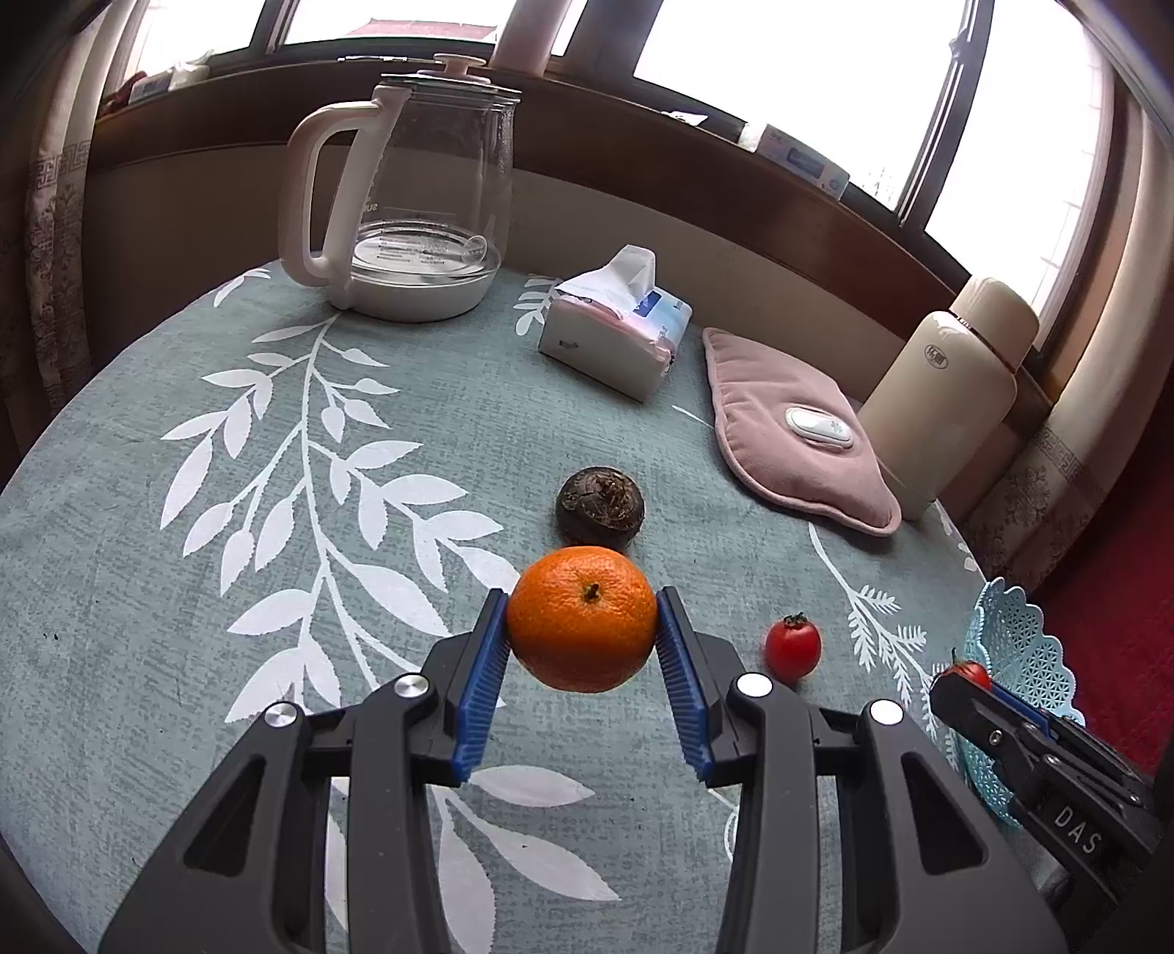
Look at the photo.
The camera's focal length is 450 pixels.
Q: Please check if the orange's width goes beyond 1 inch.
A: Yes.
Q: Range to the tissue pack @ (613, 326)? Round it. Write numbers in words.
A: Twelve inches.
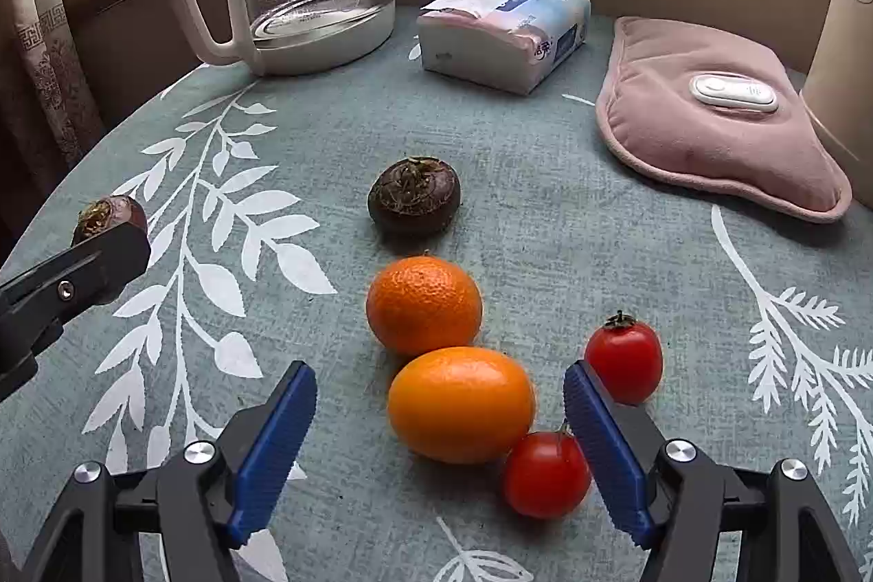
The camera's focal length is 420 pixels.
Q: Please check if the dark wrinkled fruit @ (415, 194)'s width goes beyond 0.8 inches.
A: Yes.
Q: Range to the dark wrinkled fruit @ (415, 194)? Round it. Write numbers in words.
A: Seven inches.
